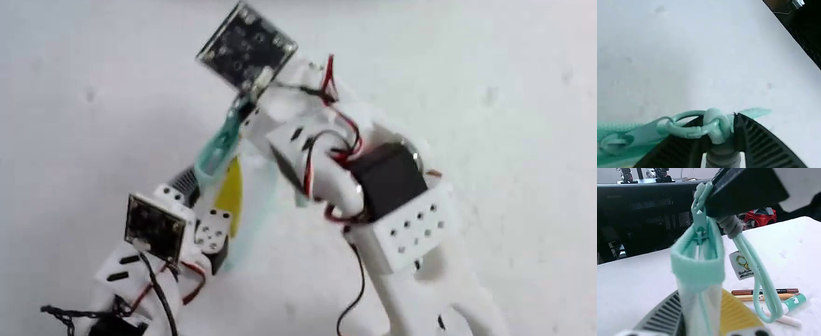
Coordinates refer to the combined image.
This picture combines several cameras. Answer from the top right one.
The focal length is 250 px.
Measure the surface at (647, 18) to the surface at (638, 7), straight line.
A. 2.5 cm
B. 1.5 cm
A
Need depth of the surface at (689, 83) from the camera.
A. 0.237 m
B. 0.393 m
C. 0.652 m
B
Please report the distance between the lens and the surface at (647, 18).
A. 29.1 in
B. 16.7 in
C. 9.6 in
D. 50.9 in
B
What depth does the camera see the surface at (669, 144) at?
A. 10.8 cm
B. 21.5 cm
A
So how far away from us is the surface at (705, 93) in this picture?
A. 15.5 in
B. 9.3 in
A
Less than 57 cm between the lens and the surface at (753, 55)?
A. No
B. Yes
B
